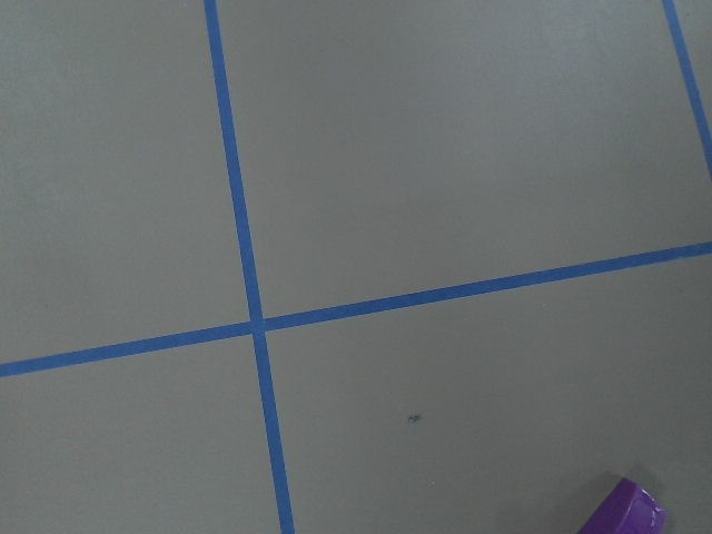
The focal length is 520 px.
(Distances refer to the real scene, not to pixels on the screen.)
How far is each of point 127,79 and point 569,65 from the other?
375 millimetres

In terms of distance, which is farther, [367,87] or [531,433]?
[367,87]

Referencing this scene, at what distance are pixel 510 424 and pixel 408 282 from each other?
136mm

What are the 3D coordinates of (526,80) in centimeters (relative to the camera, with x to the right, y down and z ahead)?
(14.6, -16.3, 44.4)

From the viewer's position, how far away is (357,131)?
1.414ft

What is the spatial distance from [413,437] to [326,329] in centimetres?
10.7

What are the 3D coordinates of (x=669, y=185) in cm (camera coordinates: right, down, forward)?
(26.5, -7.2, 43.7)

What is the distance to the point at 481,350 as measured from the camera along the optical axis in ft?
1.35

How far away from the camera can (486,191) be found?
42.9cm

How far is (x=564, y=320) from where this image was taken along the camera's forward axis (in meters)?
0.42

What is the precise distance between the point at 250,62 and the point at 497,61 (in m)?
0.21

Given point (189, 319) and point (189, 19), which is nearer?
point (189, 319)

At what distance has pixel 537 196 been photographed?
43.0cm

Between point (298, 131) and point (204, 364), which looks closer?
point (204, 364)

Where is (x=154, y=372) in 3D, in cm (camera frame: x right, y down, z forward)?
(-15.6, 7.9, 39.8)

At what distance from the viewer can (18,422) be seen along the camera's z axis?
1.276 ft

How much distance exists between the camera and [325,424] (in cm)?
39.9

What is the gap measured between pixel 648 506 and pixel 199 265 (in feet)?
1.26

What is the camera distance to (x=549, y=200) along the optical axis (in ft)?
1.41

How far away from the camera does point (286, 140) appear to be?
42.7cm

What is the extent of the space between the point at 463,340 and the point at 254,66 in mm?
286
